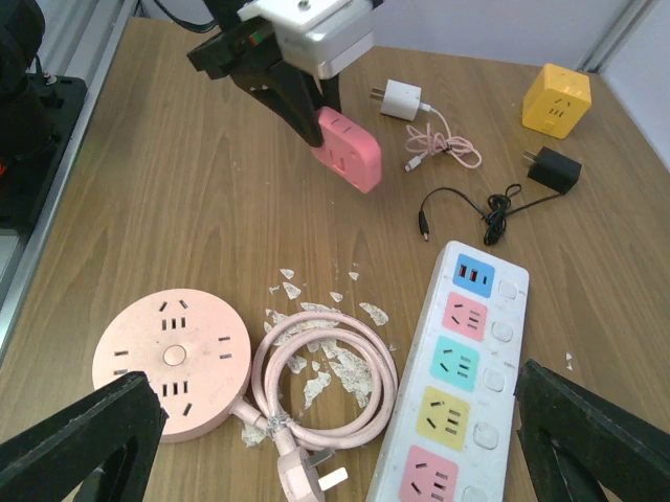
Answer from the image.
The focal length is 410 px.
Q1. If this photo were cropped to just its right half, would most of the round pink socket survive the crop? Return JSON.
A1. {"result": "no"}

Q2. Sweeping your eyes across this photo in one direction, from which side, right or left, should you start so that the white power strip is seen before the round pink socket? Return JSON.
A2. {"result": "right"}

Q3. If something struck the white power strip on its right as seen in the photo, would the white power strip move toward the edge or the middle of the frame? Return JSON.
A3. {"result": "the middle"}

